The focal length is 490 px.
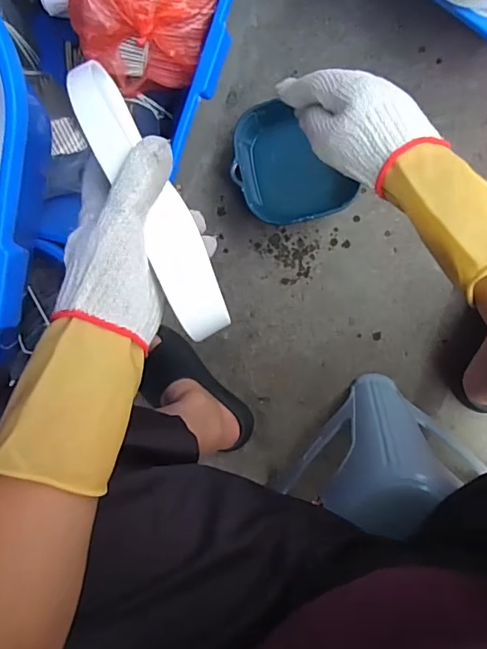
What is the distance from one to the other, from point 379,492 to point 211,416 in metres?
0.286

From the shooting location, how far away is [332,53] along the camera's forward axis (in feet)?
2.546

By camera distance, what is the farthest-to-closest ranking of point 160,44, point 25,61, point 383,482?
point 25,61, point 160,44, point 383,482

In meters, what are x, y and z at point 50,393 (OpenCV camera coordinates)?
(-0.115, 0.041, 0.301)

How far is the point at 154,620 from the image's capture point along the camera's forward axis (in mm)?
391

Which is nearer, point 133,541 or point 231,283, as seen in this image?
point 133,541

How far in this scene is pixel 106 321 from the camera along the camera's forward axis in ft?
1.078

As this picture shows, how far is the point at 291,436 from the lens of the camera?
835mm

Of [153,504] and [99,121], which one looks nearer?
[99,121]

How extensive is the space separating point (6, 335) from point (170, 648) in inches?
12.49

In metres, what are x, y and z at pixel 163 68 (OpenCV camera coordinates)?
(-0.102, -0.327, 0.622)

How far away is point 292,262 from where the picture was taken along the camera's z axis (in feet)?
2.676

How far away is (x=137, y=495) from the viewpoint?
1.320ft

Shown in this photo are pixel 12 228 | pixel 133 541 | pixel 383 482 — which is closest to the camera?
pixel 133 541

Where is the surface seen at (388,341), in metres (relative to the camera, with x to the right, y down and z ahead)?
(0.242, 0.029, 0.795)

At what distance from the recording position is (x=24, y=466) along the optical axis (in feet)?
0.957

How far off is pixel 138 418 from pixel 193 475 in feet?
0.280

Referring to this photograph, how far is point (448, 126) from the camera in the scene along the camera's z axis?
0.749 m

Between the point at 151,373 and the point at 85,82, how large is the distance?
1.610ft

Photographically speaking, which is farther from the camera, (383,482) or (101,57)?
(101,57)

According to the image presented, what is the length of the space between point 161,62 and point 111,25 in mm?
67

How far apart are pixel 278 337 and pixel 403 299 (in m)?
0.216

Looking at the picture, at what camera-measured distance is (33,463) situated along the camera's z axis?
293mm
